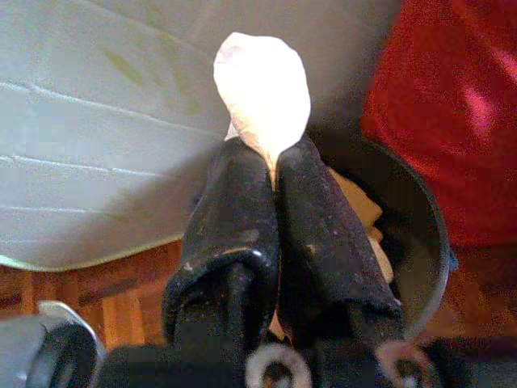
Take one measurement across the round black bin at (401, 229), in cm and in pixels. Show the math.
Physical span ≈ 21.5 cm
Edge pixels: (357, 135), (438, 306)
Apparent span = √((438 − 357)² + (306 − 135)²) = 189 px
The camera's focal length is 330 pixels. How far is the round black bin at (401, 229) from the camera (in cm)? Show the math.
Depth = focal length × physical span / apparent span = 330 × 21.5 / 189 = 37.5 cm
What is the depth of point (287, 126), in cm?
7.7
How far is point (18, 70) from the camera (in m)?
0.284
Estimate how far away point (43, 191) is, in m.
0.423
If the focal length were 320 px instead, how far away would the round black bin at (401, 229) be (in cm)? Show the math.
Depth = focal length × physical span / apparent span = 320 × 21.5 / 189 = 36.4 cm
